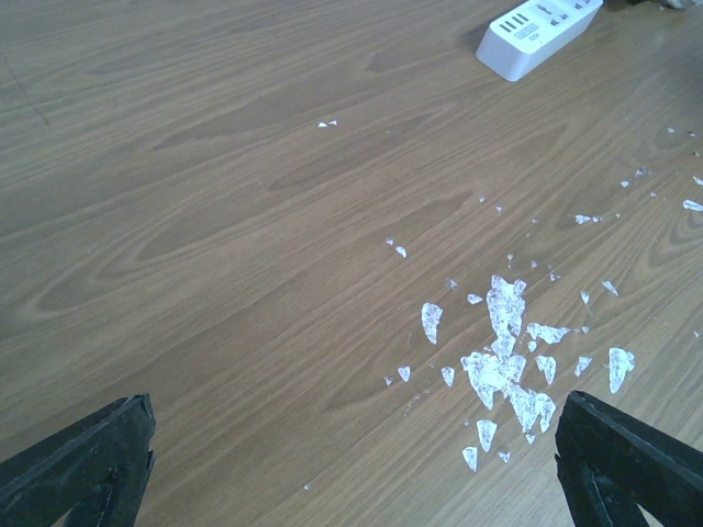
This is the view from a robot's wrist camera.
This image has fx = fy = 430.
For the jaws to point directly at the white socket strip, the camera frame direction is up.
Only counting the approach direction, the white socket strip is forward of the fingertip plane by thirty-nine centimetres.
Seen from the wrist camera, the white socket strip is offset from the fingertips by eighteen centimetres to the right.
